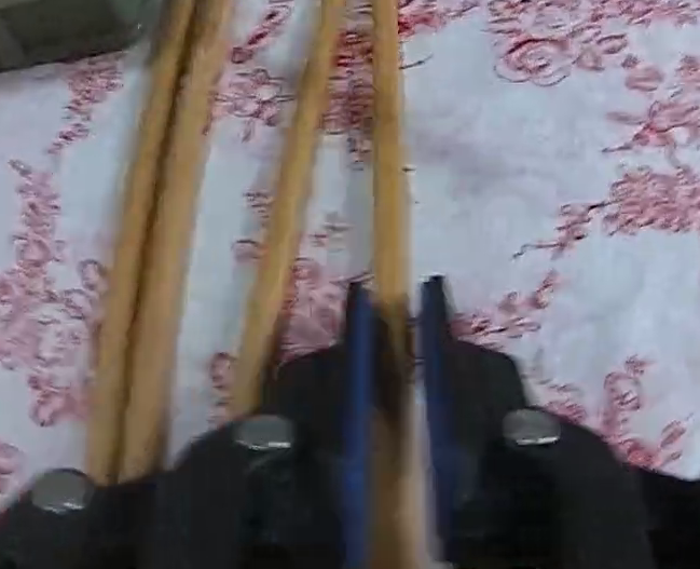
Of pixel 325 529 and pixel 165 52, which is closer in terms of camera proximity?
pixel 325 529

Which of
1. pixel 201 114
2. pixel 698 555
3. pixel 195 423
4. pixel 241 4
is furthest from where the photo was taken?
pixel 241 4

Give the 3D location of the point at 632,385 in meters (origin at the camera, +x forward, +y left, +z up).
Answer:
(0.122, -0.055, -0.022)

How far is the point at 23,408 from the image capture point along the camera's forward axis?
0.138 metres

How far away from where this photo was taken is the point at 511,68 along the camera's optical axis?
6.32 inches

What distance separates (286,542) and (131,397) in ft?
0.229

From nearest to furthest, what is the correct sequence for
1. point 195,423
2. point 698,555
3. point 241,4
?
point 698,555
point 195,423
point 241,4

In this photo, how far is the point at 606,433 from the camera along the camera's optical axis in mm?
119

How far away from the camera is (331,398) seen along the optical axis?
0.095 meters

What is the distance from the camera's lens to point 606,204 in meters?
0.140

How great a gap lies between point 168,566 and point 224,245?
9.4 centimetres

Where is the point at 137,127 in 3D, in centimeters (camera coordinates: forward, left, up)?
(17.0, 5.8, 4.0)

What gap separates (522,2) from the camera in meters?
0.171

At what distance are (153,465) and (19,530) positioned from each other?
0.192ft

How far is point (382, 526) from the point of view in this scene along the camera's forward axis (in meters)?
0.118

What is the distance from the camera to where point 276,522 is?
7.7cm

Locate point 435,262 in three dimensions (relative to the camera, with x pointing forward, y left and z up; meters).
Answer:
(0.140, -0.018, 0.004)

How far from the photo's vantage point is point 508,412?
86 millimetres

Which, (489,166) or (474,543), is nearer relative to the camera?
(474,543)

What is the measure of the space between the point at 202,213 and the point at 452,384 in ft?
0.274

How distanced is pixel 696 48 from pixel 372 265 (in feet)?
0.354

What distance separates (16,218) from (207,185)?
0.183ft
